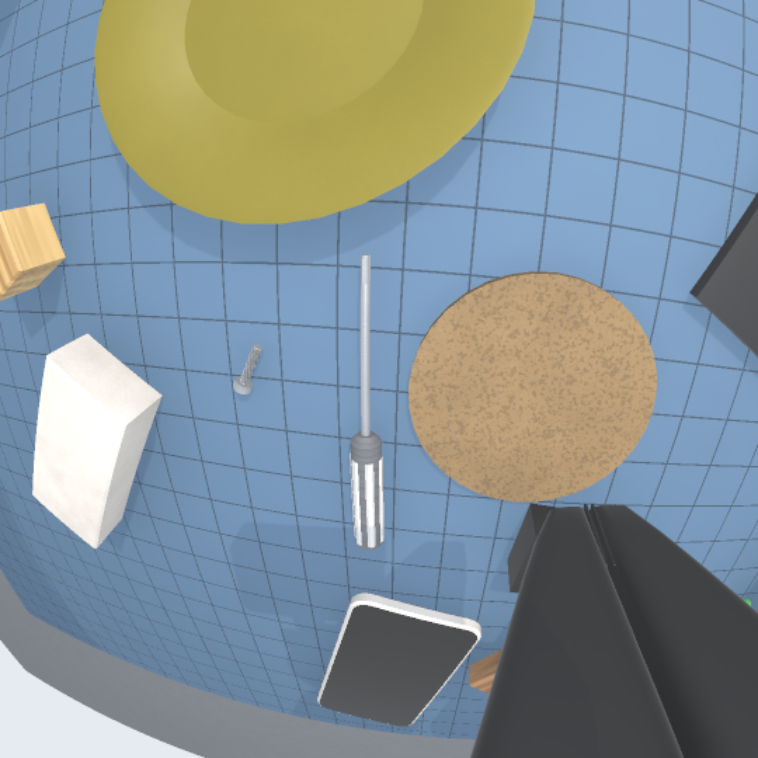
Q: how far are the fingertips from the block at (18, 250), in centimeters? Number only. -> 22.6
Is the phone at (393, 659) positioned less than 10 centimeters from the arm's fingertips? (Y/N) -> N
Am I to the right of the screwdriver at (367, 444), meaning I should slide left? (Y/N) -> Y
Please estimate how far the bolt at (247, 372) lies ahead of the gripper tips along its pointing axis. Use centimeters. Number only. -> 8.3
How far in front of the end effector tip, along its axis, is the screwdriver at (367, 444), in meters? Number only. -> 0.075
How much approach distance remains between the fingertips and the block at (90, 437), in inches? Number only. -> 2.3
